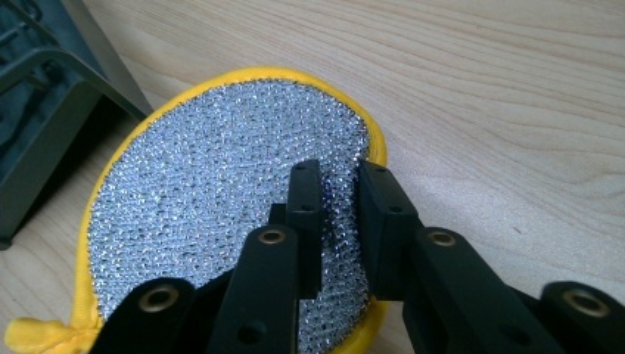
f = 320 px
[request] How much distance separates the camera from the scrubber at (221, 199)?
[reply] Approx. 3.9 in.
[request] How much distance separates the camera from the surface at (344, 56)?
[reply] Approx. 6.1 in.
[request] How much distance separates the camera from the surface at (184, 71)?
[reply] Approx. 6.7 in.
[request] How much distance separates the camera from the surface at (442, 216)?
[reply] Approx. 4.8 in.
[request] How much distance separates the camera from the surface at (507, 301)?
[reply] Approx. 2.0 in.
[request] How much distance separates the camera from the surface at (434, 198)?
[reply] Approx. 4.9 in.
